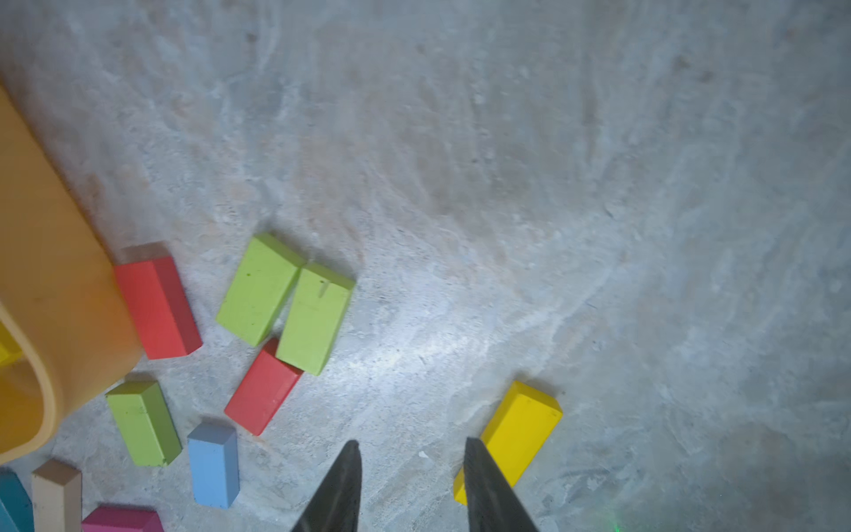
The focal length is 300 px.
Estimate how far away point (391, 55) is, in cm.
15.1
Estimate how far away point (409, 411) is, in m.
0.20
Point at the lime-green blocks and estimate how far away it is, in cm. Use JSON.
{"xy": [257, 291], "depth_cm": 17.6}
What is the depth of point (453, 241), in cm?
17.2
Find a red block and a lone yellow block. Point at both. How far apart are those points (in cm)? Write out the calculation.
Red block: pixel (263, 387), depth ≈ 19.5 cm
Lone yellow block: pixel (511, 441), depth ≈ 18.6 cm
Gap across the image ≈ 16.2 cm
Depth gap = 19.5 - 18.6 = 0.9 cm
Total distance = √(gap across the image² + depth gap²) = √(16.2² + 0.9²) = 16.2 cm
